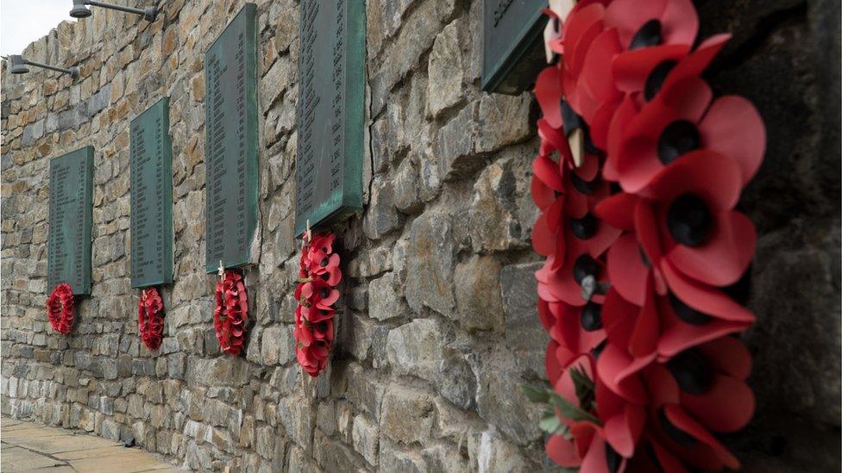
How much is the width of the red poppy flower near 686,225 (cm)? Number only.
8.0
Looking at the picture, what's the actual width of the black poppy center near 689,220 (cm)? Number only.
2.8
What's the distance from my viewpoint to the red poppy flower near 686,225 (cm)? Number only.
64.8
How much distance separates the camera from the black poppy center near 689,220 (cm)? Number only.
64.8
